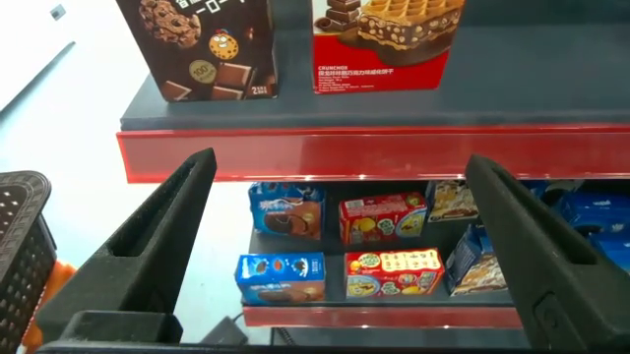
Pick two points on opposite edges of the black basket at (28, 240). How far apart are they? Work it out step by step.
Real span ~ 13.7 cm
Endpoints: (28, 171), (28, 324)
Apparent span = 324 - 171 = 153 px
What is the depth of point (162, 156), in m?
0.24
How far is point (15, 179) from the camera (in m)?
0.29
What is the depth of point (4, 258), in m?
0.23
